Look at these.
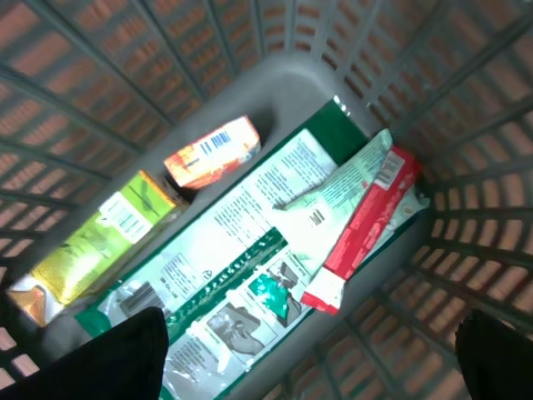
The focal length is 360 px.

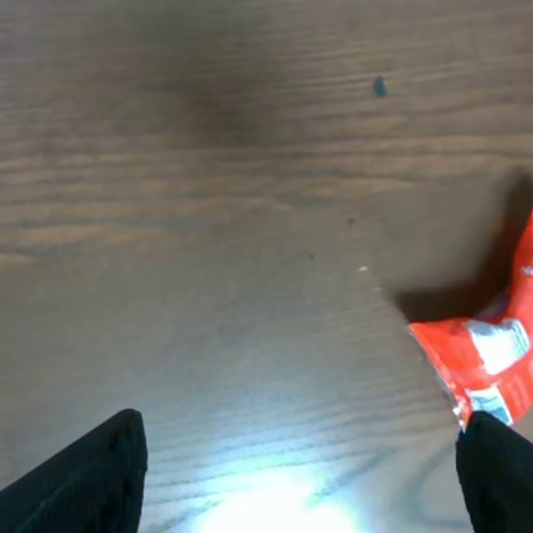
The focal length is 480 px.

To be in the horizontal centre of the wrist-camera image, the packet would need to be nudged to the left.
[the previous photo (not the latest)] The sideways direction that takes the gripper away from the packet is right.
